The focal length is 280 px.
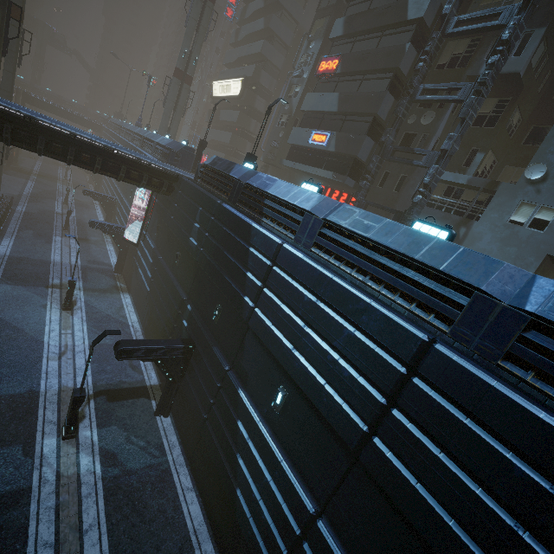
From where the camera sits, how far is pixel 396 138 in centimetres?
2131

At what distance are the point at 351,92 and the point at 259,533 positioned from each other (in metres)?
26.6

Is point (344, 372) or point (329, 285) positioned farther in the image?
point (329, 285)

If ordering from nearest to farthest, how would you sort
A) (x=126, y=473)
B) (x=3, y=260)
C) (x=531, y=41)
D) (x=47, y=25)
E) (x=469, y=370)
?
(x=469, y=370) → (x=126, y=473) → (x=531, y=41) → (x=3, y=260) → (x=47, y=25)

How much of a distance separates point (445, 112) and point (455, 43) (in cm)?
496

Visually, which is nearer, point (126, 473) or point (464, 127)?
point (126, 473)

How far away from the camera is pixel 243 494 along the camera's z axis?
33.0 ft

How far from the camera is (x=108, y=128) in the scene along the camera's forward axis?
52.5 m

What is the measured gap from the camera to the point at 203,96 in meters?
59.3

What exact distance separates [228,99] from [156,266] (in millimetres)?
33162

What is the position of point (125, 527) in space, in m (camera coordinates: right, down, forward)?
(-5.78, 9.54, 10.55)

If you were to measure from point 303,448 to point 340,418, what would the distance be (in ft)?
6.69

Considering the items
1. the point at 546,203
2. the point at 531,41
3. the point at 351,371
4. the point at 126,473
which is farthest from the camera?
the point at 531,41

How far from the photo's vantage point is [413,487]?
19.8 feet

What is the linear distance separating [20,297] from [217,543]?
65.7ft

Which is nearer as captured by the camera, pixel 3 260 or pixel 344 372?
pixel 344 372

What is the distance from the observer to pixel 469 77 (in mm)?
18219

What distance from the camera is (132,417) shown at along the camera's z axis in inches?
578

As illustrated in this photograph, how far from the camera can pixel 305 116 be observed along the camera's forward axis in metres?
25.5

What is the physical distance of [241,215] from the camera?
12992 millimetres

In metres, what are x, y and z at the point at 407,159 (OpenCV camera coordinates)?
(8.70, -7.83, 18.50)

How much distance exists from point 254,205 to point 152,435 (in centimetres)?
1274

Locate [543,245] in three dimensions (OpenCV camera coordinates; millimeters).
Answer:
(13768, -1634, 14328)
